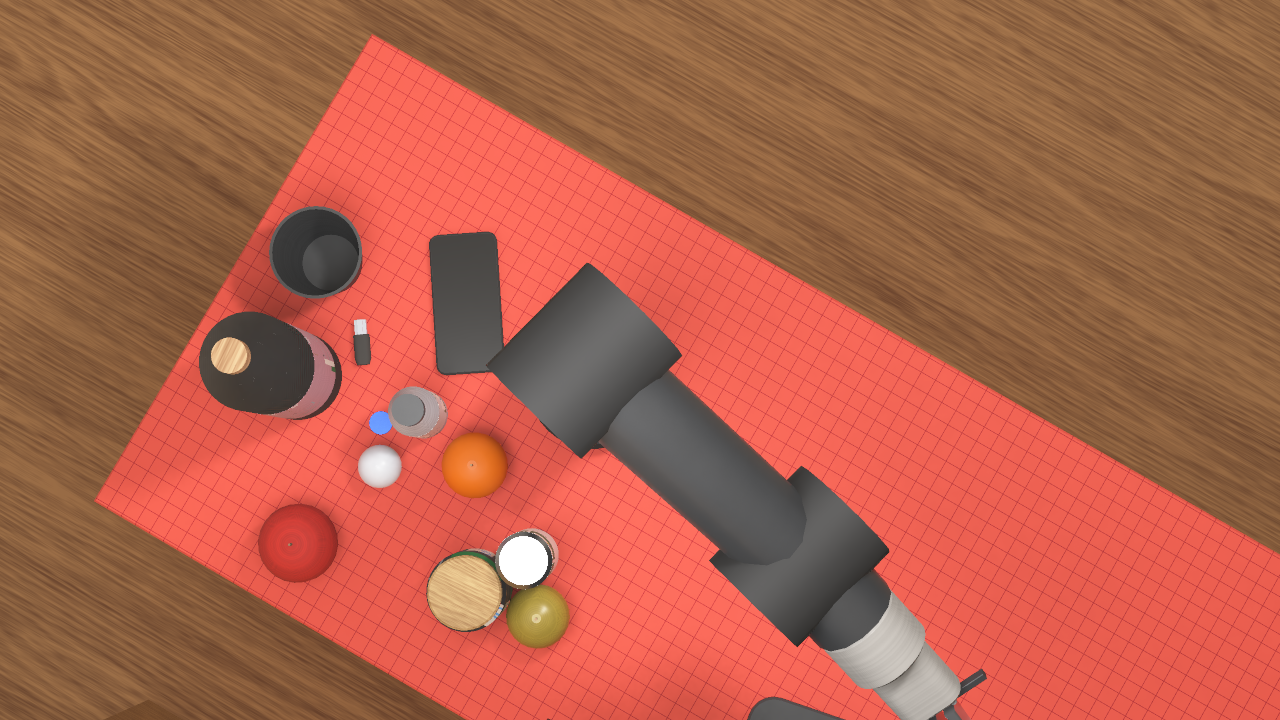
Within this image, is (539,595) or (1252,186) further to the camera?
(1252,186)

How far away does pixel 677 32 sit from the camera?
283.1 centimetres

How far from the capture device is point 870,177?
281.6 cm

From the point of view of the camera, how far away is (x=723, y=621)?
1.84 meters

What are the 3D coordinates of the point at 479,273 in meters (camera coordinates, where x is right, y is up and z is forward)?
(-0.161, 0.087, 1.860)

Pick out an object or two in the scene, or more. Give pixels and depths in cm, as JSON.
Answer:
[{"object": "phone", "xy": [465, 301], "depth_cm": 185.8}, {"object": "bottle", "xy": [269, 367], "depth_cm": 159.6}]

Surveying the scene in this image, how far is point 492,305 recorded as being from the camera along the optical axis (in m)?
1.86

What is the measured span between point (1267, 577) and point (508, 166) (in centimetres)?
86.1

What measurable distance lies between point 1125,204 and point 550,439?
129.9cm

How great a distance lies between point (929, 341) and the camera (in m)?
2.80

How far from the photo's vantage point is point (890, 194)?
281.4cm

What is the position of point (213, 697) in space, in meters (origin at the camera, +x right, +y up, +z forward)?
(-0.635, -0.502, 2.768)

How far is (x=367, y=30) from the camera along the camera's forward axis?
9.291ft

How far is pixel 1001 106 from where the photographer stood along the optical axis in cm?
282.2

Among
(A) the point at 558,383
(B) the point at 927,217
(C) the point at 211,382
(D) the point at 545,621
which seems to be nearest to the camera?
(A) the point at 558,383

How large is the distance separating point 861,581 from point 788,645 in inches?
16.95

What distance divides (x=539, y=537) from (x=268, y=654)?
1.18 m
